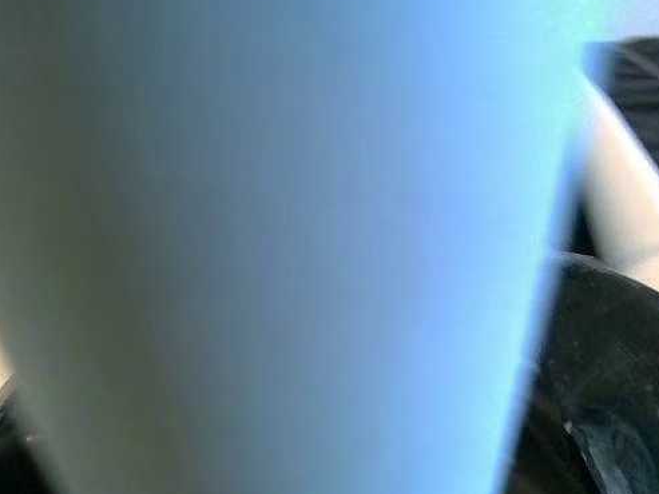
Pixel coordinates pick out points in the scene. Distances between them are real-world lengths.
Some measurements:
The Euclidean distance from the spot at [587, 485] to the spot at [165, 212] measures 2.2 inches.
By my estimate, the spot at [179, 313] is 2.0 inches from the camera.
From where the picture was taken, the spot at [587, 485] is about 2.5 inches away.
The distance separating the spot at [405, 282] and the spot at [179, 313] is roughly 0.8 inches.
